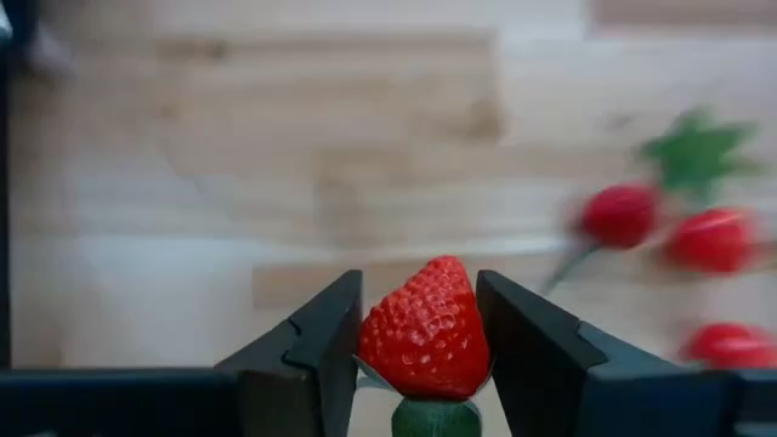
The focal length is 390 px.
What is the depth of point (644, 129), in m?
0.159
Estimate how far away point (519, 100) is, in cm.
15.5
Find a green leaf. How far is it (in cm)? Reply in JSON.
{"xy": [425, 418], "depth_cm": 8.6}
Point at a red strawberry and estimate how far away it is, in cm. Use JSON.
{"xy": [421, 335], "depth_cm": 8.7}
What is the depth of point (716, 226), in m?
0.140
